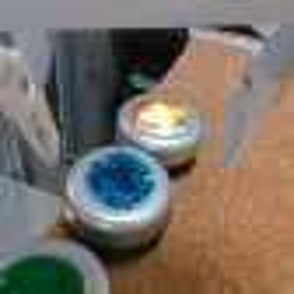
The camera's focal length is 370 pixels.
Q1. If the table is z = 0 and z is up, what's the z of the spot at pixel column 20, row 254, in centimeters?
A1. 3.6 centimeters

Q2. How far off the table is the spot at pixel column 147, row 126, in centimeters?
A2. 3.9 centimeters

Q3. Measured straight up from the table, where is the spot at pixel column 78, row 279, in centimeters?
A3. 3.9 centimeters

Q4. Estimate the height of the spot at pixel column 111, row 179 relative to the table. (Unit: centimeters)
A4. 4.3 centimeters

